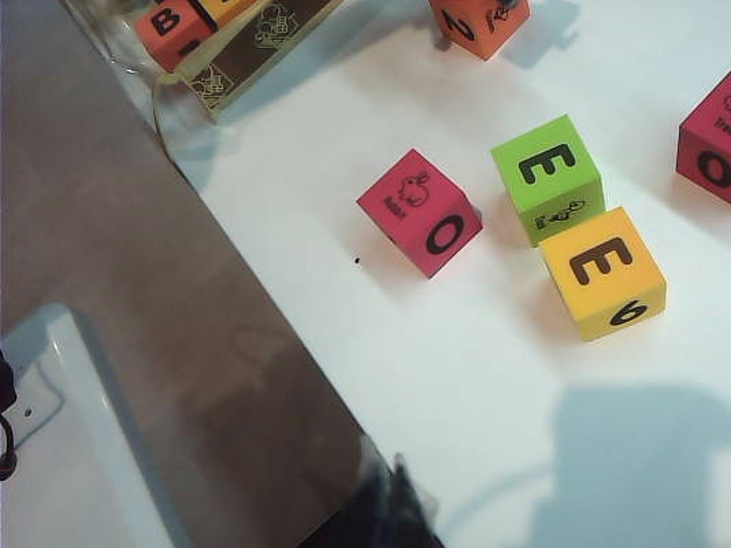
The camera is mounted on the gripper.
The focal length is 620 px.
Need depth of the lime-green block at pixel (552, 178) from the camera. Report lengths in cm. 35.8 centimetres.
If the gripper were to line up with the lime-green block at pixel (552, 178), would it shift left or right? Right.
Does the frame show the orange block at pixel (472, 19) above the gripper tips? Yes.
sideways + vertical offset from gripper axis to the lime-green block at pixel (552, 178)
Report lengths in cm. Right by 6.5 centimetres, down by 7.6 centimetres.
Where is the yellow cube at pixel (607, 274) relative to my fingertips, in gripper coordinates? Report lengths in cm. Right by 8.9 centimetres, down by 10.5 centimetres, forward by 20.7 centimetres.
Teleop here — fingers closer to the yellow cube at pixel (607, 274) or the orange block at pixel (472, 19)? The yellow cube.
